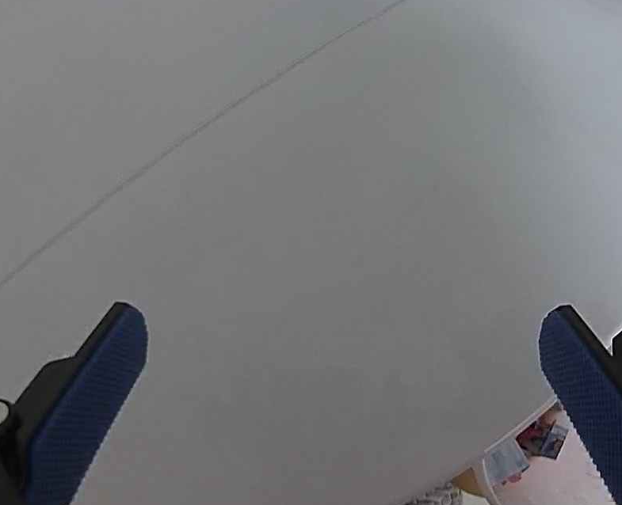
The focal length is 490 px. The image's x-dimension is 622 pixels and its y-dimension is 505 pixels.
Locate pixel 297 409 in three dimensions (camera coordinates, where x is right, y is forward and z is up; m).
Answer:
(-0.007, 0.228, -0.076)

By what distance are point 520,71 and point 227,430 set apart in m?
0.28

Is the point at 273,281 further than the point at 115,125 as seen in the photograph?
No

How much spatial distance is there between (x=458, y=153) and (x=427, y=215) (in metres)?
0.04

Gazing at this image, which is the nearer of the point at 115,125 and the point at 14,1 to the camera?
the point at 115,125

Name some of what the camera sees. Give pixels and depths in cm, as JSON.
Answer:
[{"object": "table", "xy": [224, 46], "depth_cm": 28.7}]

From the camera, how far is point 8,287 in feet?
0.80

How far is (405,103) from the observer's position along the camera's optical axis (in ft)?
0.90

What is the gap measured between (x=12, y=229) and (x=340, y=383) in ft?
0.68

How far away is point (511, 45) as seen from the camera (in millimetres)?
288

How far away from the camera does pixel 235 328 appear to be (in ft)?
0.79

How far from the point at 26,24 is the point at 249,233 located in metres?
0.25

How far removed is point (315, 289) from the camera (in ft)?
0.80

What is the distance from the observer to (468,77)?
0.28 m

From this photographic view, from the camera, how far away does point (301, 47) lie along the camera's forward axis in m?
0.29

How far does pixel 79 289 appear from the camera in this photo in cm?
24.4

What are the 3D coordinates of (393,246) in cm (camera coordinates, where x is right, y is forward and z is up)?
(4.2, 25.1, 0.3)

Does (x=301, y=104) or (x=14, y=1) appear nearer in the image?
(x=301, y=104)
